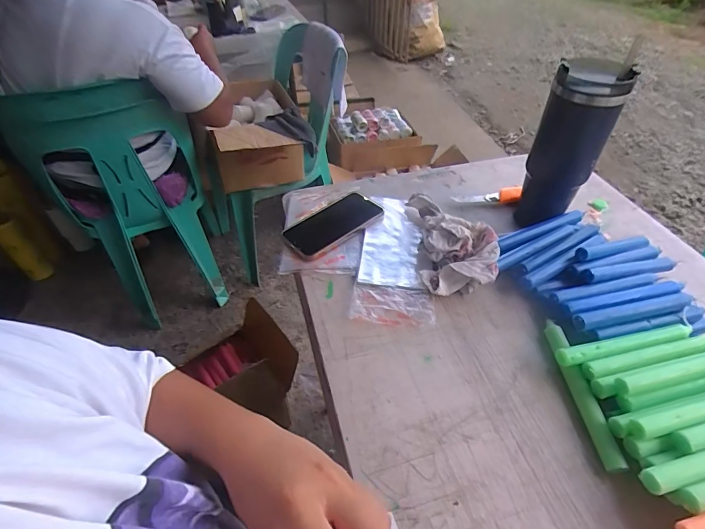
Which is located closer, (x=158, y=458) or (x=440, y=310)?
(x=158, y=458)

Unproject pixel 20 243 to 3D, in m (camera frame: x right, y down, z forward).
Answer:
(-1.233, -0.076, 1.453)

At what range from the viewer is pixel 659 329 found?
44.9 cm

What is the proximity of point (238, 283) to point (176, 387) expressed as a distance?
45.61 inches

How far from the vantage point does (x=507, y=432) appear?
15.71 inches

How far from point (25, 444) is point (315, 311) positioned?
33.2cm

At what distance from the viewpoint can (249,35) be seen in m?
1.380

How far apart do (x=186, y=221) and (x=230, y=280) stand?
0.372 m

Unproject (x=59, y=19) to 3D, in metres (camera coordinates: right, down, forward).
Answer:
(-0.554, -0.462, 0.739)

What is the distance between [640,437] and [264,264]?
53.48 inches

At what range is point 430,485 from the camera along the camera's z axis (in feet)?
1.193

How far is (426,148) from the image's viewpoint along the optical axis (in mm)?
1607

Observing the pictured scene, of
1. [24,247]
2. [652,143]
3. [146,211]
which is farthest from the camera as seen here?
[652,143]

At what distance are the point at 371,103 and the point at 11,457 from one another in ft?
6.662

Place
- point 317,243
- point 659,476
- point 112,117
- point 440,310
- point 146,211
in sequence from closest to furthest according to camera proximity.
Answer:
1. point 659,476
2. point 440,310
3. point 317,243
4. point 112,117
5. point 146,211

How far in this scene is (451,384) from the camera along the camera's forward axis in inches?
17.02

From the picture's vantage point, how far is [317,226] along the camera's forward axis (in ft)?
2.016

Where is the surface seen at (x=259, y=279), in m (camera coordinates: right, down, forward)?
(-0.358, 0.059, 1.507)

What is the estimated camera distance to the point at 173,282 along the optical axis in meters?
1.512

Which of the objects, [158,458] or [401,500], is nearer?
[158,458]

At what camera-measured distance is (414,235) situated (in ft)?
1.952

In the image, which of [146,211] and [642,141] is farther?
[642,141]

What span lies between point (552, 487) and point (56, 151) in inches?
43.35
